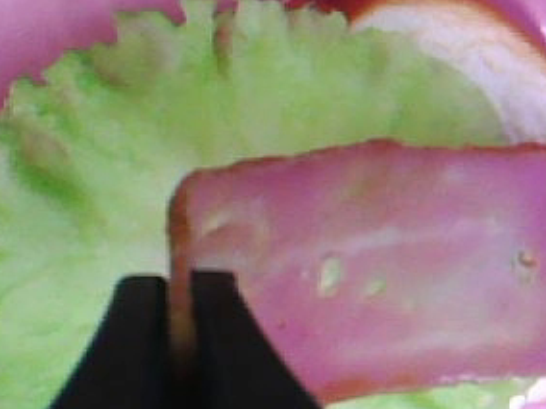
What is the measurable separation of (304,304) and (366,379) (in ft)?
0.06

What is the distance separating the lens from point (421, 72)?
178 millimetres

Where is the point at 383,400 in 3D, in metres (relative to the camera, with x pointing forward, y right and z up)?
(0.196, 0.021, -0.038)

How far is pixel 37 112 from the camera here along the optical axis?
16.5 centimetres

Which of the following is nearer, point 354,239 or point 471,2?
point 354,239

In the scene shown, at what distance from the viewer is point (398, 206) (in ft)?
0.52

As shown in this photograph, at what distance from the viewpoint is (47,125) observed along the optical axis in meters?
0.17

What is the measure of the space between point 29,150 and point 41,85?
12 millimetres

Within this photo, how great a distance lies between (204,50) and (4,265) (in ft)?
0.18

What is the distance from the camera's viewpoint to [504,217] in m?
0.17

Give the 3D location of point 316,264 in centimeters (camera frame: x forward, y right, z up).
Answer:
(15.4, 0.7, -0.9)

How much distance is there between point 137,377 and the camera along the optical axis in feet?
0.30

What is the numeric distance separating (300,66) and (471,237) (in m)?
0.04

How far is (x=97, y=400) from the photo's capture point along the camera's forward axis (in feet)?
0.29

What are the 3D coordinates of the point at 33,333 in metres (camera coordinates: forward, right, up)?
(0.179, -0.045, -0.024)

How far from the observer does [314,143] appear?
17.5 cm

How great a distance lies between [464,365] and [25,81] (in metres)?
0.09

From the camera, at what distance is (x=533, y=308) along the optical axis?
17.1cm

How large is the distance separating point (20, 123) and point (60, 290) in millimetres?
33

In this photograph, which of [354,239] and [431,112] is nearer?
[354,239]

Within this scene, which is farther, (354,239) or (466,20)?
(466,20)
